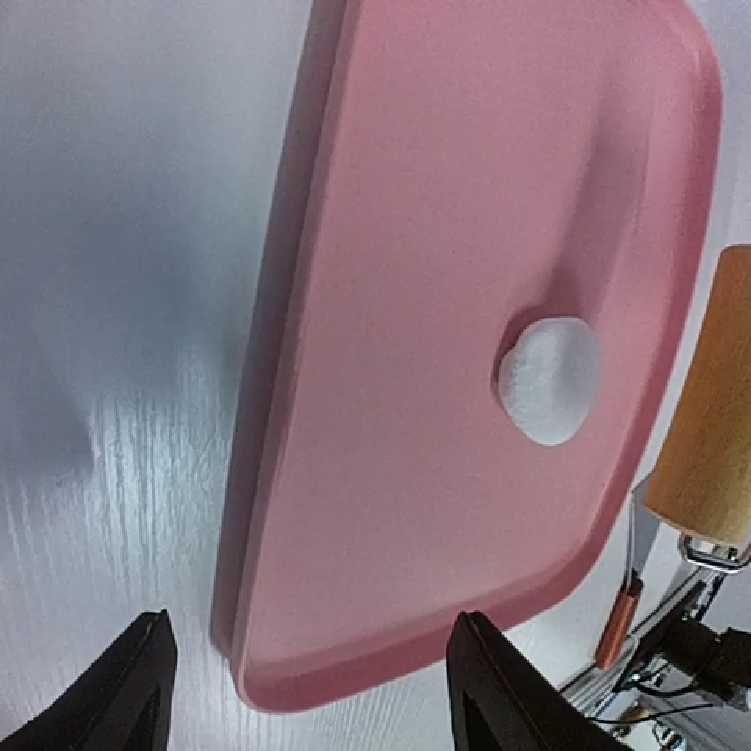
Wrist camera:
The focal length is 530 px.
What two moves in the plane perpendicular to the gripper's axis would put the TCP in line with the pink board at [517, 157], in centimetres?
6.3 centimetres to the right; 8.1 centimetres up
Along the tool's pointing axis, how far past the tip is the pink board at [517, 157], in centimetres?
10.5 centimetres
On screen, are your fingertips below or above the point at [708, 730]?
above
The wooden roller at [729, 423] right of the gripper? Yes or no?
yes
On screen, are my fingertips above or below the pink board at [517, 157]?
below
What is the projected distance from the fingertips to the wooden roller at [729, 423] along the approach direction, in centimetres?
4.7 centimetres
